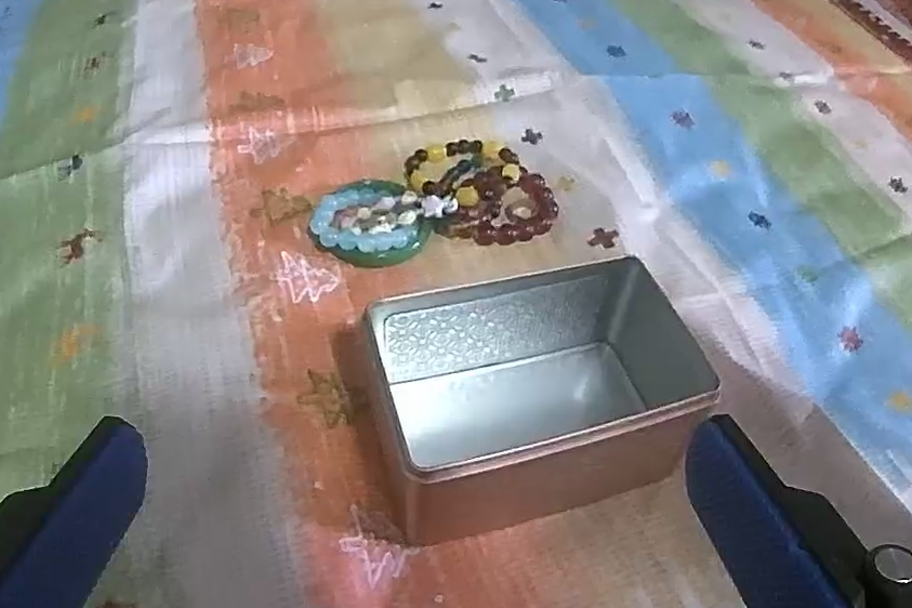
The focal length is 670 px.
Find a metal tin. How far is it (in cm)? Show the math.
Location: (521, 397)
Opposite edges: (522, 275), (567, 507)
Apparent size = sqrt((567 - 522)^2 + (507 - 275)^2) = 236 px
Physical size ≈ 11.0 cm
Distance = focal length * physical size / apparent size = 670 * 11.0 / 236 = 31.2 cm
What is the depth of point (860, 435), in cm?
30.4
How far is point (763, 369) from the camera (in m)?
0.340
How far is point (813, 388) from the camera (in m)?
0.336
